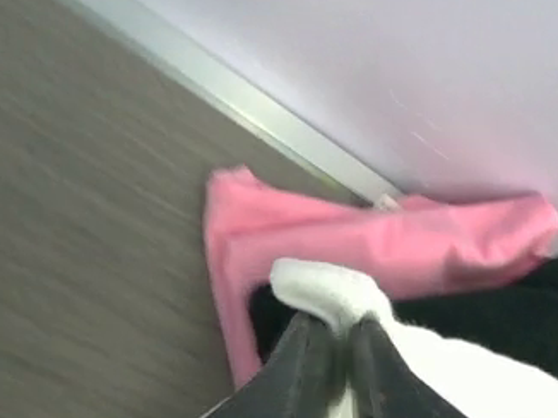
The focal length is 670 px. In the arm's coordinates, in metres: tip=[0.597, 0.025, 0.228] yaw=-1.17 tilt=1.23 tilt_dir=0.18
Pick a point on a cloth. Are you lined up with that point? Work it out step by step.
Cloth: at (430, 247)
Spot straight below the gripper: (115, 398)
Error right in the picture ≈ 0.150 m
Error up in the picture ≈ 0.084 m
Picture right, in the arm's axes = (cos(yaw), sin(yaw)) = (cos(-1.17), sin(-1.17)) = (0.390, -0.921)
Picture up, in the arm's axes = (-sin(yaw), cos(yaw)) = (0.921, 0.390)
Move = error right * picture right + error up * picture up = 0.150 * (0.390, -0.921) + 0.084 * (0.921, 0.390) = (0.136, -0.105) m
Goal = tip + move = (0.597, 0.025) + (0.136, -0.105) = (0.733, -0.080) m
Length of the move = sqrt(0.136^2 + (-0.105)^2) = 0.172 m
Lined up (within 0.02 m)? 0.172 >= 0.02, so no
